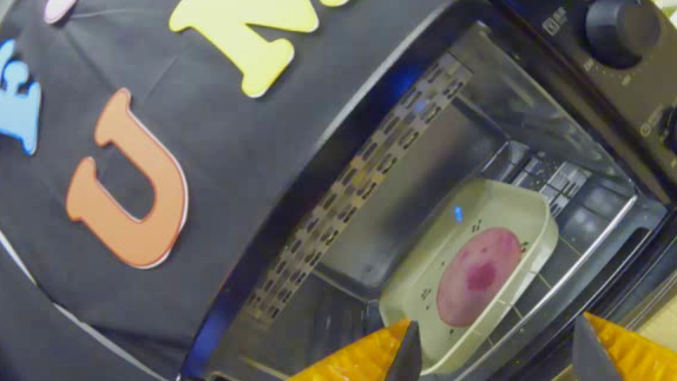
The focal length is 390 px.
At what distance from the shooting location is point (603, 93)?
125 millimetres

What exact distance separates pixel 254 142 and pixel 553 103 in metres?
0.527

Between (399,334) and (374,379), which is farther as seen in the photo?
(399,334)

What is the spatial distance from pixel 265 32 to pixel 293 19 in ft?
0.169

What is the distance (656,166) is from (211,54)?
25.37 inches

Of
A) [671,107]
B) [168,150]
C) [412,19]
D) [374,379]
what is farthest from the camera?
[168,150]

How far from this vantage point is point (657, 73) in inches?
4.61

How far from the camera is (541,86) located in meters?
0.140

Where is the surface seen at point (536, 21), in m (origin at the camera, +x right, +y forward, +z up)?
(0.070, 0.117, 0.074)

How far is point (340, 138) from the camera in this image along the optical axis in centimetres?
14.5

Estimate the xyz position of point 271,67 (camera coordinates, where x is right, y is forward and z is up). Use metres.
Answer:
(-0.121, 0.586, 0.216)

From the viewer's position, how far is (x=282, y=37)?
1.893 feet

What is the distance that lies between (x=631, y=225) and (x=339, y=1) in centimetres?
56.1

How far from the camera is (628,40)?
10.1 centimetres

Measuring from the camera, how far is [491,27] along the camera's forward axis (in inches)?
5.00

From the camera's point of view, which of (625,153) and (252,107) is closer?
(625,153)

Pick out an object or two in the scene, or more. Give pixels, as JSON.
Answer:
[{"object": "pale tray", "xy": [520, 216]}]

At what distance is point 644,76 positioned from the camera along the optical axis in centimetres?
11.9
